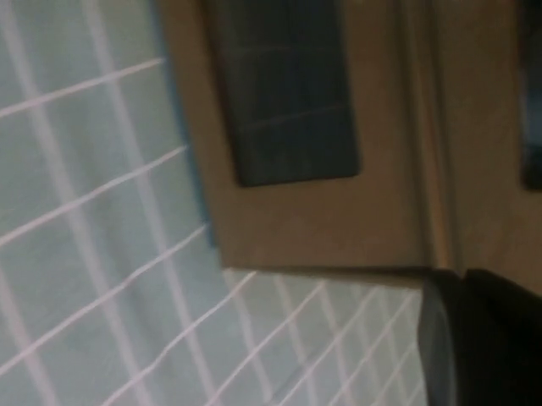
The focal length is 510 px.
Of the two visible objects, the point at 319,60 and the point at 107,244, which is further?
the point at 107,244

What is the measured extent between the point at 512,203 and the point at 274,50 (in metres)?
0.122

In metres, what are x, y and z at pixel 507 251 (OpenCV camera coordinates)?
(0.096, 0.017, 0.204)

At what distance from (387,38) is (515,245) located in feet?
0.313

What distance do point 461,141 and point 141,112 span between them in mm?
160

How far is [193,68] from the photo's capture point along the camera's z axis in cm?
26.8

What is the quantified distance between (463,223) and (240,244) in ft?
0.412

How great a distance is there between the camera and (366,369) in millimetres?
445

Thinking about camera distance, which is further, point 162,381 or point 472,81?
point 162,381

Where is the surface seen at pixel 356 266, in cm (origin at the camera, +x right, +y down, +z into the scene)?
(4.4, 2.8, 24.6)

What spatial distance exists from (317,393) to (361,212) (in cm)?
21.1

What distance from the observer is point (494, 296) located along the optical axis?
0.098 meters

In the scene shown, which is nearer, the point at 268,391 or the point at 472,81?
the point at 472,81

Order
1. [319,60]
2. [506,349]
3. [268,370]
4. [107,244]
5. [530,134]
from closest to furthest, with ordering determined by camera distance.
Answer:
[506,349]
[530,134]
[319,60]
[107,244]
[268,370]

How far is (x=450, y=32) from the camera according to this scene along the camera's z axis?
19.1 centimetres

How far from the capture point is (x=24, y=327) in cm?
22.9

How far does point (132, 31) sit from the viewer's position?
0.871 feet

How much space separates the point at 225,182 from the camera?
28.0 centimetres

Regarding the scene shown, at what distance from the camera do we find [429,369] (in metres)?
0.109

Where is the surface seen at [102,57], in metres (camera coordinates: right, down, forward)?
(-0.080, -0.075, 0.254)

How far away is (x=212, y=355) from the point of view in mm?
311

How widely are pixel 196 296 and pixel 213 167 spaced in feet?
0.258

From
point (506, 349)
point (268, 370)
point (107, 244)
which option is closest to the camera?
point (506, 349)
